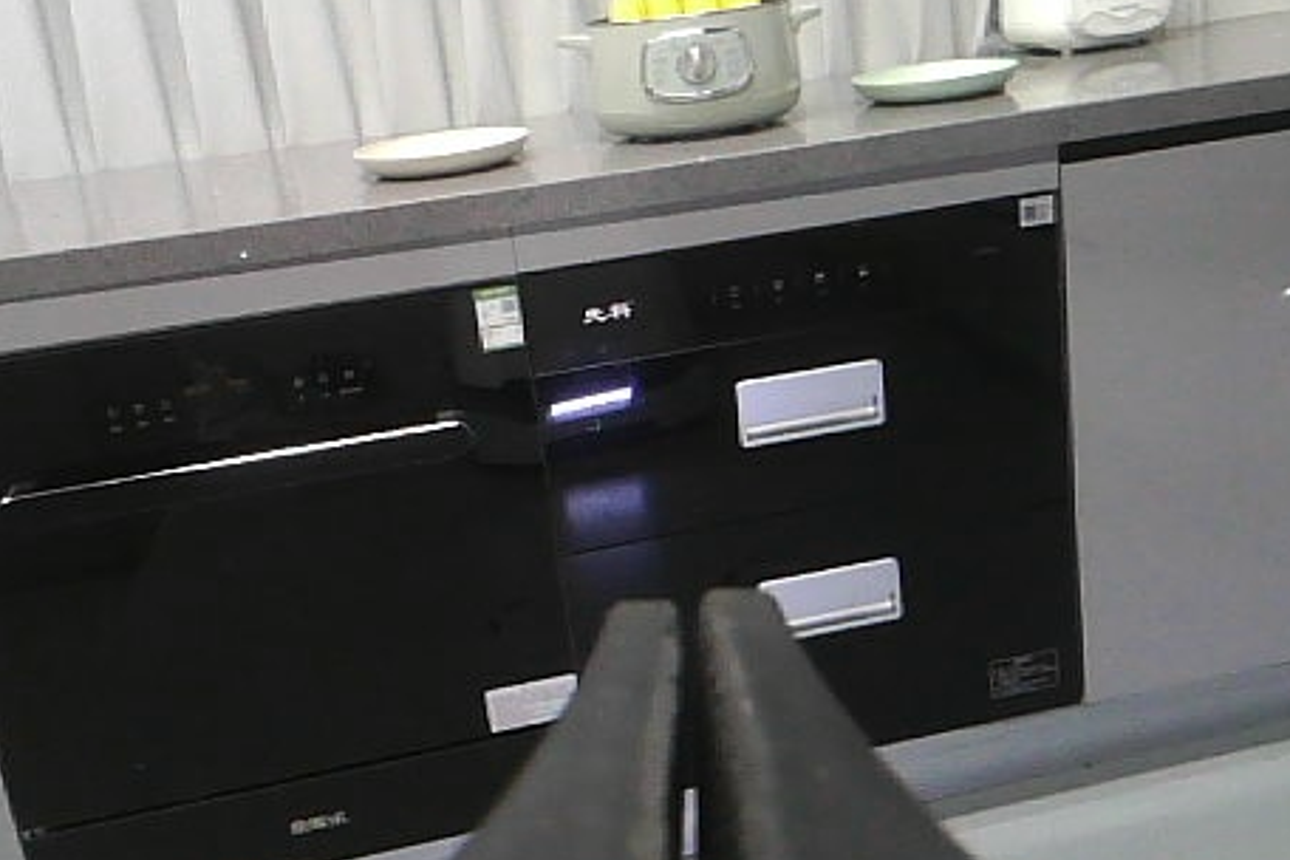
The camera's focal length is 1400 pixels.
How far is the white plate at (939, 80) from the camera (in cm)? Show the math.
Physical size: about 17.8 cm
Edges: (855, 86), (1011, 76)
Size in pixels = sqrt((1011 - 855)^2 + (86 - 76)^2) = 156 px
Distance from the camera = focal length * physical size / size in pixels = 1400 * 17.8 / 156 = 159.7 cm
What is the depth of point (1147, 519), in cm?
163.8
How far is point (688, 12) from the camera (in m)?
1.669
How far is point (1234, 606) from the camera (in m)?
1.695
